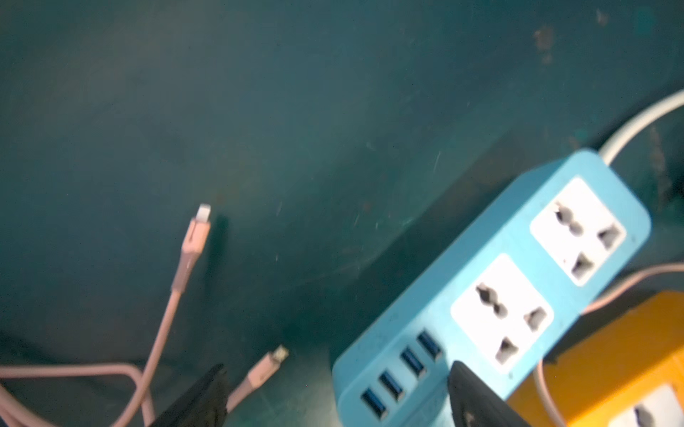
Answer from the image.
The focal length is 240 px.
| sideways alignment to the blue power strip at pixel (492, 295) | 2.5 in right. |
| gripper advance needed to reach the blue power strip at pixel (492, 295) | 0.6 in. |
